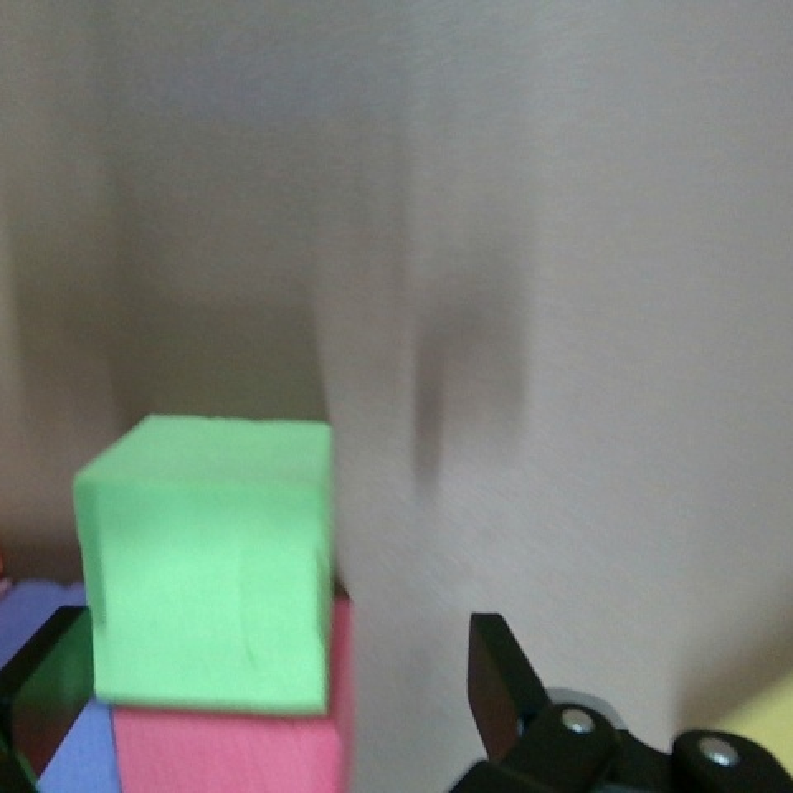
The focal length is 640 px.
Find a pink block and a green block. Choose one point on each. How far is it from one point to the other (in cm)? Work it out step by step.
Pink block: at (172, 750), depth ≈ 16.1 cm
Green block: at (205, 512), depth ≈ 14.5 cm
Difference in the image plane ≈ 6.4 cm
Depth difference = 16.1 - 14.5 = 1.6 cm
Distance = sqrt(difference in the image plane^2 + depth difference^2) = sqrt(6.4^2 + 1.6^2) = 6.6 cm
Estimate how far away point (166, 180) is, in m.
0.190
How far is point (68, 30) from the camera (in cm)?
18.3
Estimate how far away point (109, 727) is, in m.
0.161
